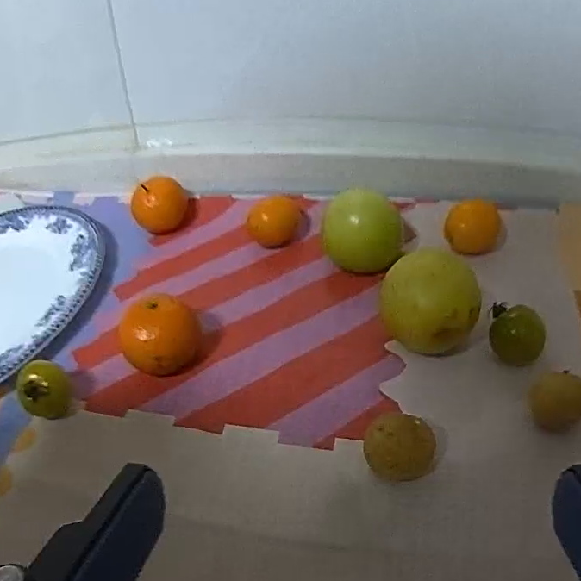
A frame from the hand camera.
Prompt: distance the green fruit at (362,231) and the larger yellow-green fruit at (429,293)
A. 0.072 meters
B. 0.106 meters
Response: A

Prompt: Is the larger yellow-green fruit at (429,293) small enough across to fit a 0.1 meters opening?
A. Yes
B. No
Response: A

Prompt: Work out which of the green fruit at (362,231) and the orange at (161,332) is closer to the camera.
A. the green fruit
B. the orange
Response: B

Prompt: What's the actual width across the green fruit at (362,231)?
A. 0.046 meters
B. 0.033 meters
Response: A

